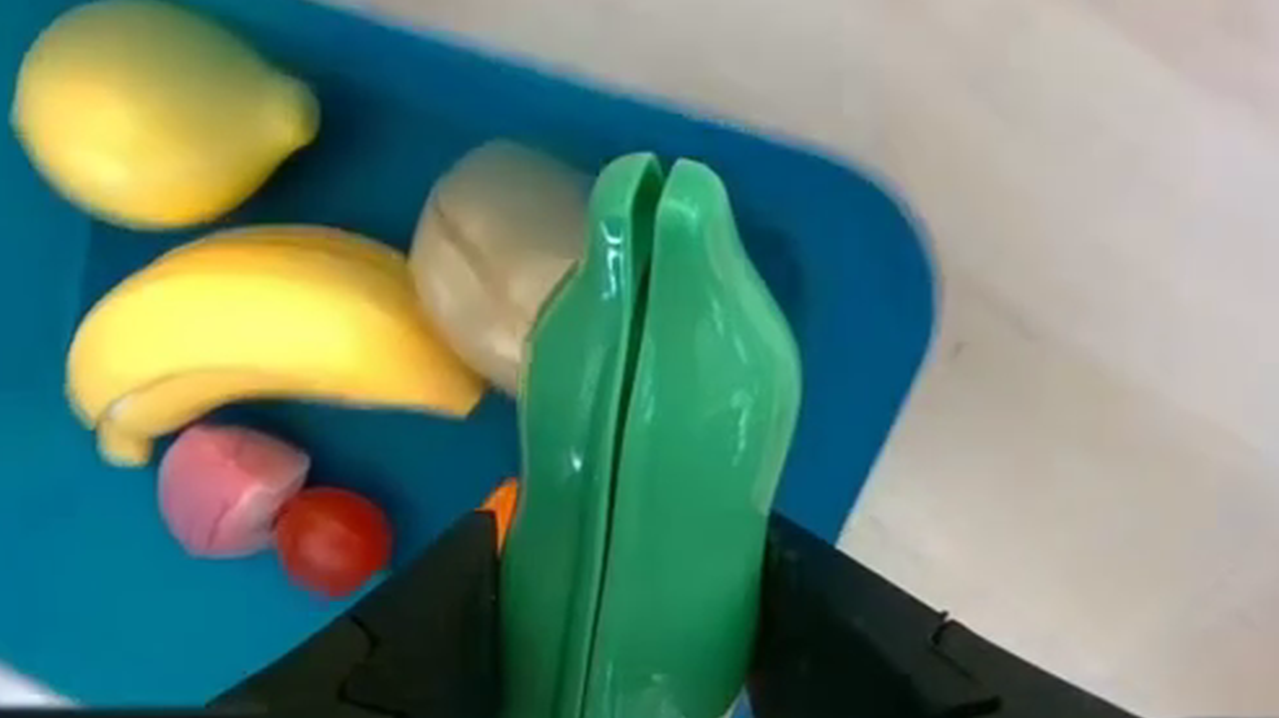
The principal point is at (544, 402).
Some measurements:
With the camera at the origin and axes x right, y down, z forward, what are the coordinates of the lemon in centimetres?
(-7.0, -5.4, 15.1)

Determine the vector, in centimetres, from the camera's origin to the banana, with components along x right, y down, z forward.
(-5.4, -1.4, 16.1)

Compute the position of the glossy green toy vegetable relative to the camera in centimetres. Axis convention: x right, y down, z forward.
(0.8, 0.2, 7.5)

